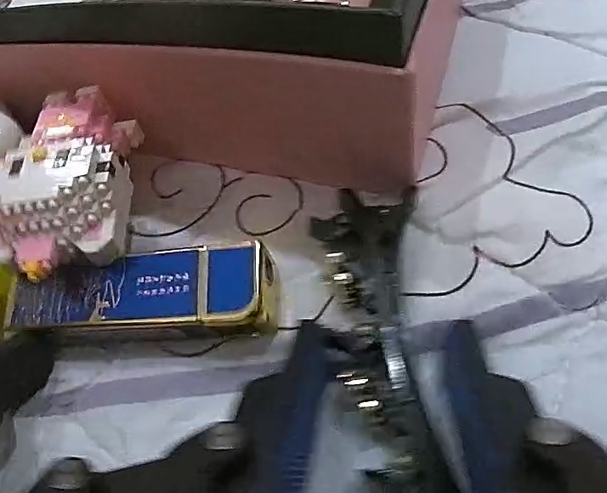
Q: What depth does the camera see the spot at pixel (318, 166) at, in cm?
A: 14.4 cm.
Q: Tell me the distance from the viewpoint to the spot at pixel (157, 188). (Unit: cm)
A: 16.1 cm.
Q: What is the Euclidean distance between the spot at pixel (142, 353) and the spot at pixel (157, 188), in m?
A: 0.054 m.
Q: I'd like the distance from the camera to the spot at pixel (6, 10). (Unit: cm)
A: 13.4 cm.
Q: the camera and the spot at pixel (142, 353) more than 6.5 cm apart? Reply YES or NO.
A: YES.
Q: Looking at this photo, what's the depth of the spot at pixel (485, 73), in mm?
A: 163 mm.
